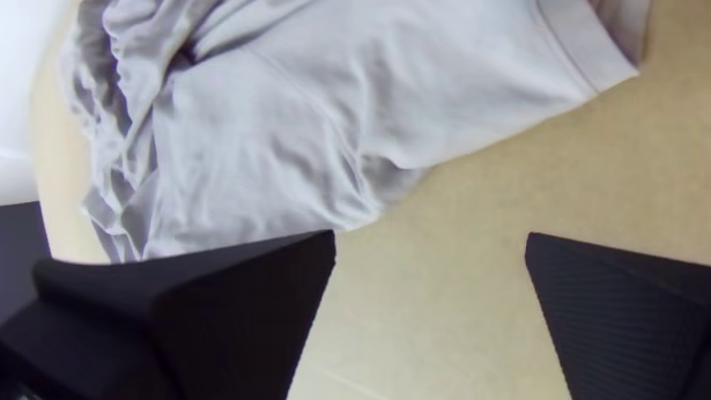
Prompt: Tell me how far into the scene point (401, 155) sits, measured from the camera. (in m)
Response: Approximately 0.202 m

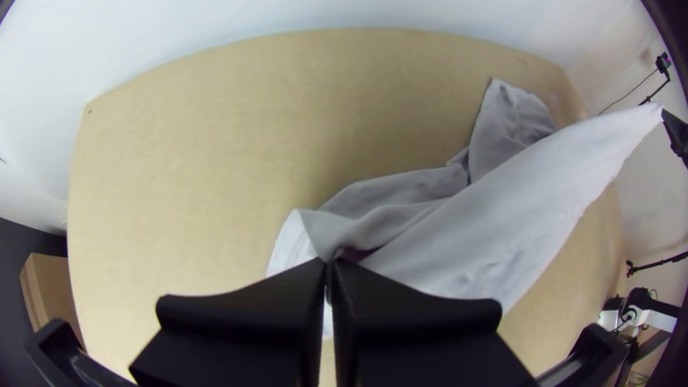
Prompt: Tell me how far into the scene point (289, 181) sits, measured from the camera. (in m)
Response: Approximately 0.249 m

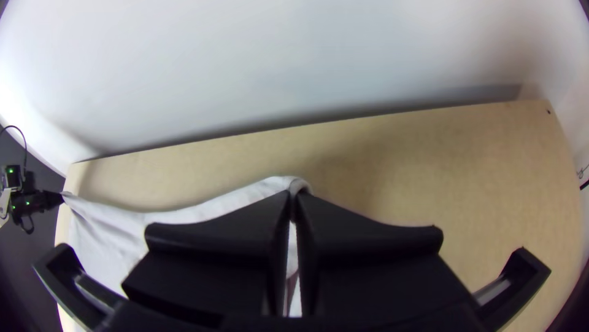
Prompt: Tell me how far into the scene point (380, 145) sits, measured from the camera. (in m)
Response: Approximately 0.159 m

